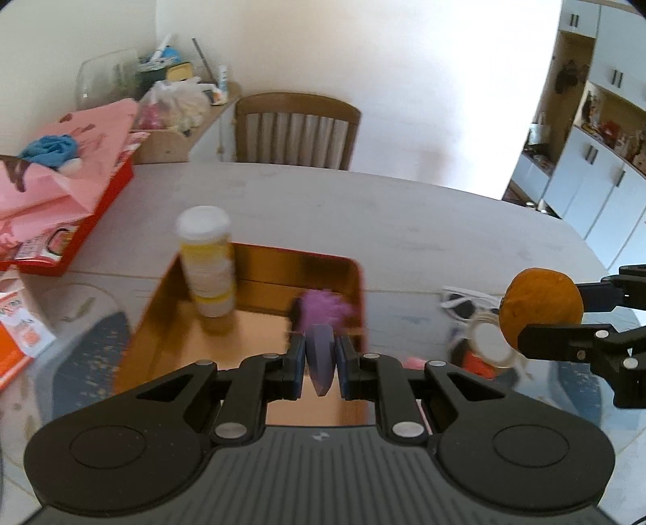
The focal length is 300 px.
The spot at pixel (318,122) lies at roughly 102 cm from the camera.
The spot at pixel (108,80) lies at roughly 48 cm from the camera.
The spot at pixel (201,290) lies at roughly 26 cm from the camera.
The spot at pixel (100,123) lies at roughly 36 cm from the camera.
